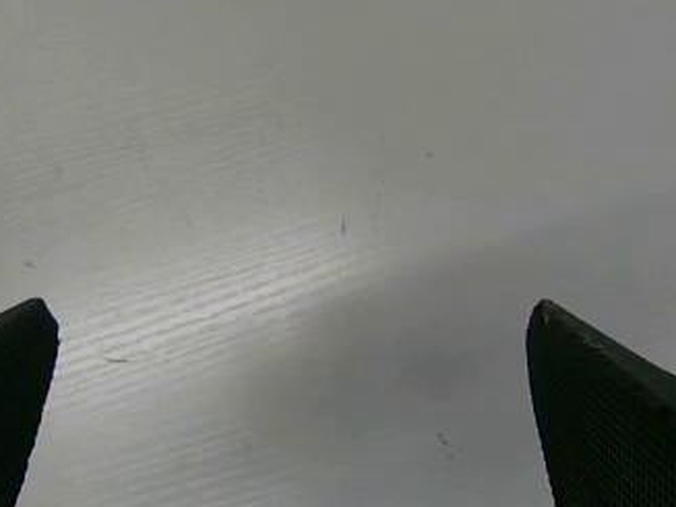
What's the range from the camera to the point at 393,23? 36.8 cm
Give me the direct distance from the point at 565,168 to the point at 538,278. 5.1 cm
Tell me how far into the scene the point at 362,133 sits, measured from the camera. 36.3 cm
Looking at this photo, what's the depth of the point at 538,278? 36.0 cm
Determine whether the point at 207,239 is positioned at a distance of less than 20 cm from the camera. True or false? False
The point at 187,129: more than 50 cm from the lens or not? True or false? False
